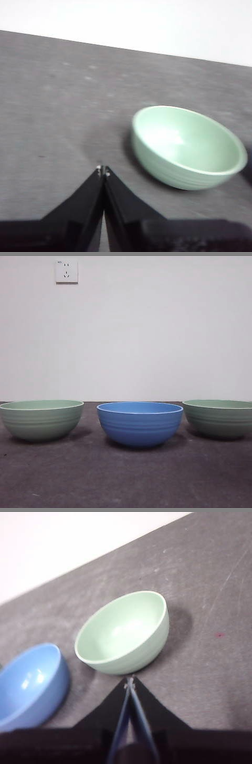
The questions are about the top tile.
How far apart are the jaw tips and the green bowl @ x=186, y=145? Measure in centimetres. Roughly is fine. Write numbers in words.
Twenty-six centimetres.
